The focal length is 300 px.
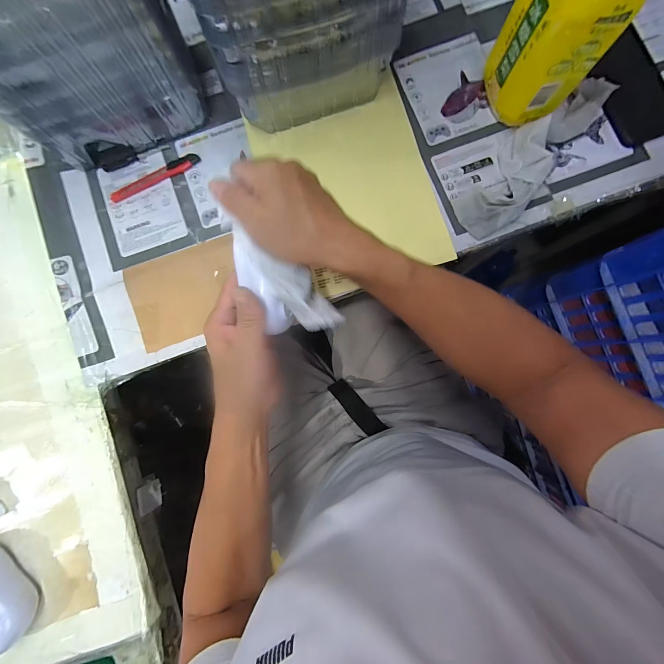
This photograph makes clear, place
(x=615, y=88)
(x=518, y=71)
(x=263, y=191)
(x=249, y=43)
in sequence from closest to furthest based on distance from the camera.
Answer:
1. (x=263, y=191)
2. (x=249, y=43)
3. (x=518, y=71)
4. (x=615, y=88)

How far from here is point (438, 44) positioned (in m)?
0.409

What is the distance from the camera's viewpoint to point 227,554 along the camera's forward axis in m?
0.306

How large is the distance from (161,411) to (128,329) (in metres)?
0.616

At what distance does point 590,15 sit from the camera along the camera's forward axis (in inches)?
10.37

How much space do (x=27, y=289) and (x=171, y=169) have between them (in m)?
0.232

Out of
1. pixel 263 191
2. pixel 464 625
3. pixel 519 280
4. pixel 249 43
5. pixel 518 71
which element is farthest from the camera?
pixel 519 280

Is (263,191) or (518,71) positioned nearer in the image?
(263,191)

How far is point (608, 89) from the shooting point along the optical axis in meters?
0.368

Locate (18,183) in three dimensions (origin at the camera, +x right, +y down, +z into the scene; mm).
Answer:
(-404, -191, 390)

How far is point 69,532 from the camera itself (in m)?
0.349

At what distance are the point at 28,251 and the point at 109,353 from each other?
16.7 centimetres

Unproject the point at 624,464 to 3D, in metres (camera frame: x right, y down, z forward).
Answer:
(0.182, 0.082, 0.187)

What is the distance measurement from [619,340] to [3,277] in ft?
2.781

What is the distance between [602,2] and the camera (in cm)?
25.5

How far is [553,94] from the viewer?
341mm

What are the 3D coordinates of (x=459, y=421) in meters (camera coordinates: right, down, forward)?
(0.201, 0.141, 0.478)

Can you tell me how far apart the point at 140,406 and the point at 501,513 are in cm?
89.7

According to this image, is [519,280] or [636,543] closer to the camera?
[636,543]

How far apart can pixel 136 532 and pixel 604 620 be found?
427mm

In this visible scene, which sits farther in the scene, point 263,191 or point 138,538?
point 138,538

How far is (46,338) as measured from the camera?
368 mm

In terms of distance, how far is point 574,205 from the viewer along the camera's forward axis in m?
0.377
